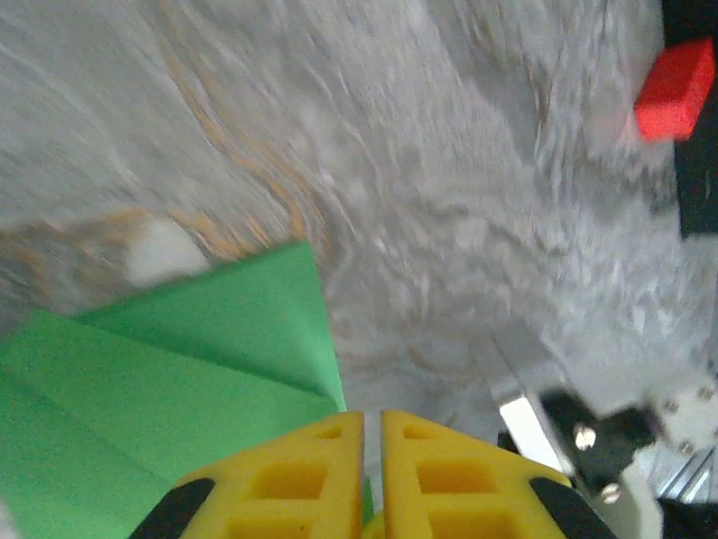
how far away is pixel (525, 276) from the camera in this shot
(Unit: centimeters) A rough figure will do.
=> Roughly 24 centimeters.
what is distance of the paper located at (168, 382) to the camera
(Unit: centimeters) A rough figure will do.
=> I'd estimate 12 centimeters.
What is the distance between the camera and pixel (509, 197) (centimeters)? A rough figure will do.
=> Roughly 22 centimeters from the viewpoint.
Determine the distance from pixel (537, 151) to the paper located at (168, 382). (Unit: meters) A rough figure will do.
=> Roughly 0.20 meters.
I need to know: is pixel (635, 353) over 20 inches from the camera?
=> no
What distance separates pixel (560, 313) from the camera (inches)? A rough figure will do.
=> Somewhere near 11 inches.
